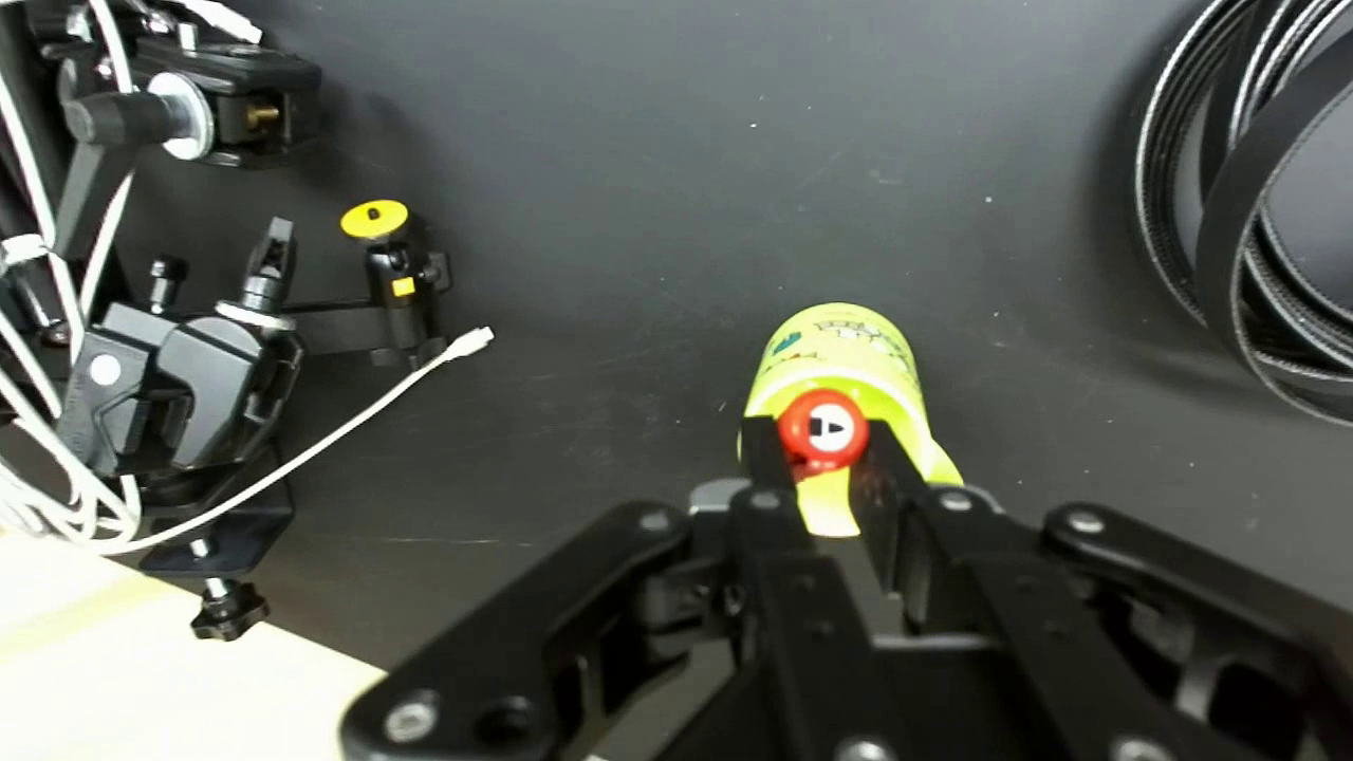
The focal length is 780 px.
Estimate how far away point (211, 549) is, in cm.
51.6
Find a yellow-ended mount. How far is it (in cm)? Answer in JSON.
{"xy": [373, 220], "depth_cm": 40.9}
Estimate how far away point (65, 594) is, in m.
0.635
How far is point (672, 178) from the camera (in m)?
0.408
